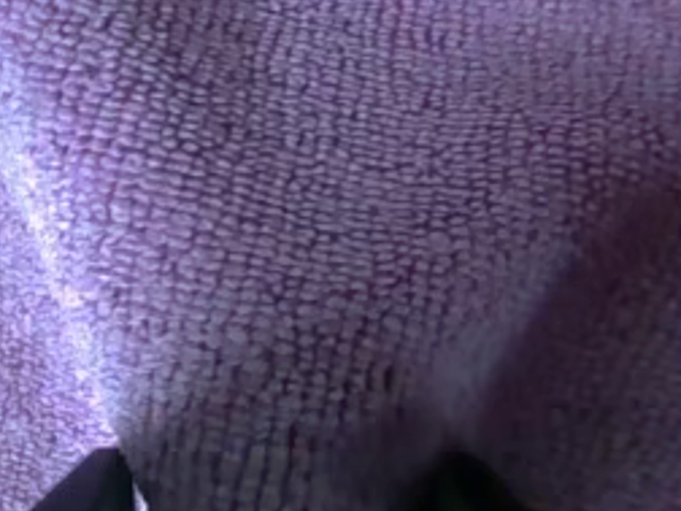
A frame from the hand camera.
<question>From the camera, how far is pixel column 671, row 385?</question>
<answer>about 9.5 cm</answer>
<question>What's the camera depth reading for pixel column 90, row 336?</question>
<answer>about 9.6 cm</answer>
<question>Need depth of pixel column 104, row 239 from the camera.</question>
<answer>about 9.5 cm</answer>
